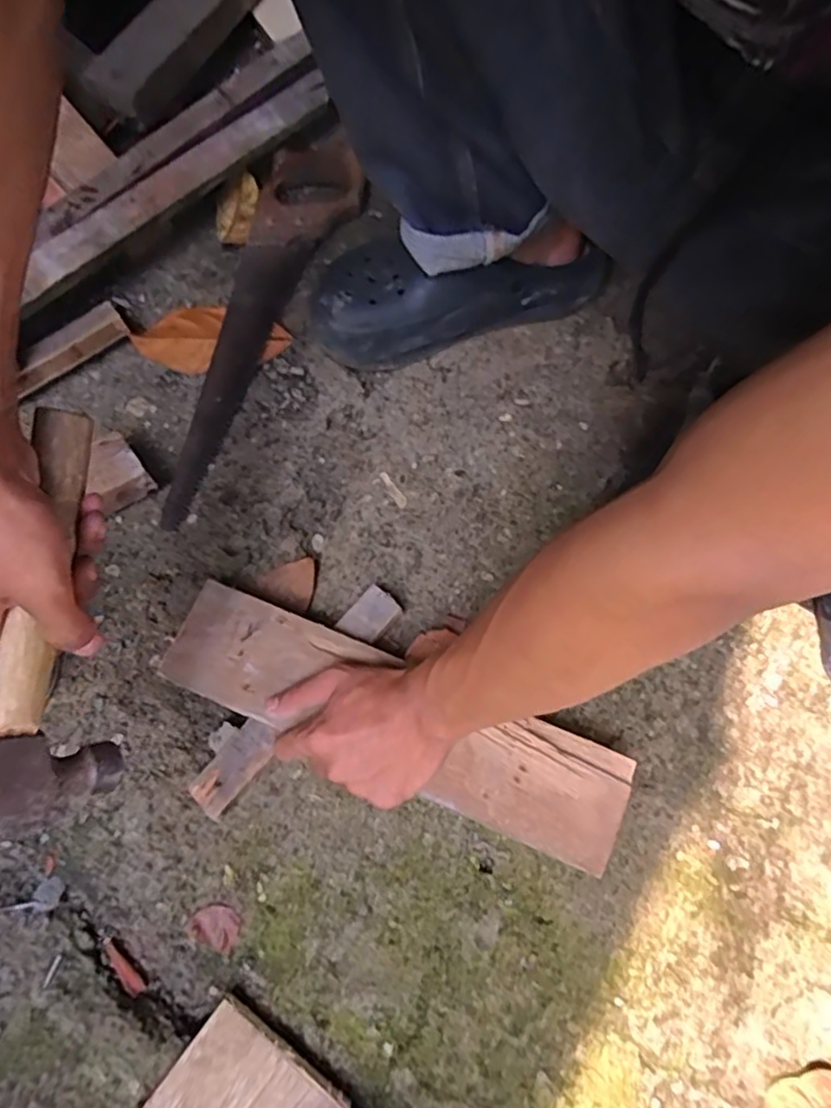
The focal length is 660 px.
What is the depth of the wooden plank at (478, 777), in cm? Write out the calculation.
Opposite edges: (181, 626), (621, 822)
Real size ≈ 35.5 cm
Size in pixels = √((621 − 181)² + (822 − 626)²) = 482 px
Distance from the camera = focal length × real size / size in pixels = 660 × 35.5 / 482 = 48.6 cm
